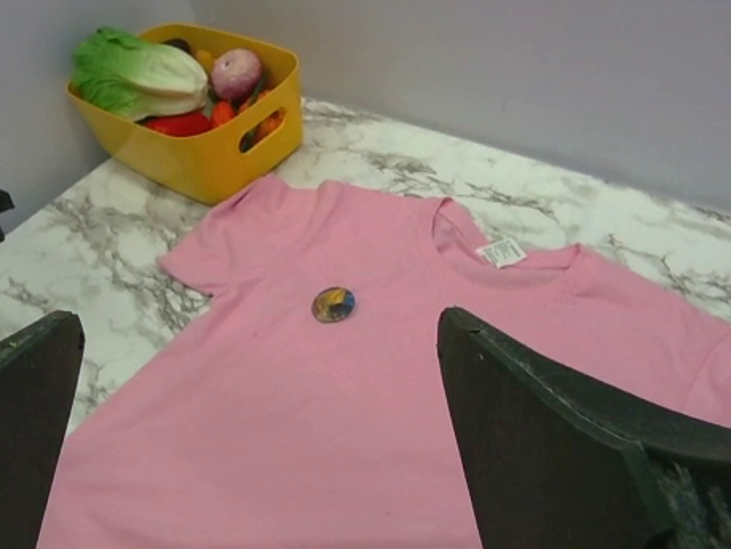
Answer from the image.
Query: Does the clothing at pixel (272, 474) lie closer than 26 centimeters to the tips of the claw?
Result: Nope.
